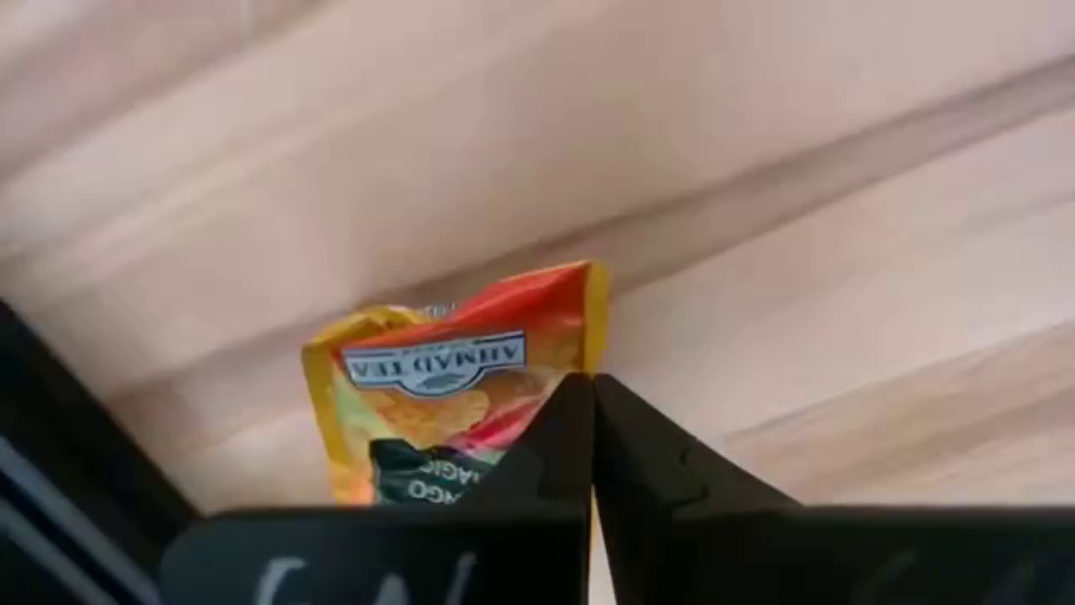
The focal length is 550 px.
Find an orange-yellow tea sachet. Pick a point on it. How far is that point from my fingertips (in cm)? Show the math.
Where the fingertips would meet: pixel (592, 402), depth ≈ 11.0 cm
Orange-yellow tea sachet: pixel (430, 380), depth ≈ 10.8 cm
Forward = object depth - fingertip depth = 10.8 - 11.0 = -0.2 cm
Right of the fingertips ≈ -3.2 cm
Down from the fingertips ≈ -0.5 cm
Straight-line distance = √(forward² + right² + down²) = √((-0.2)² + (-3.2)² + (-0.5)²) = 3.2 cm
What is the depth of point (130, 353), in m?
0.12
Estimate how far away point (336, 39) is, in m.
0.10
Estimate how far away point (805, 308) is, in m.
0.11
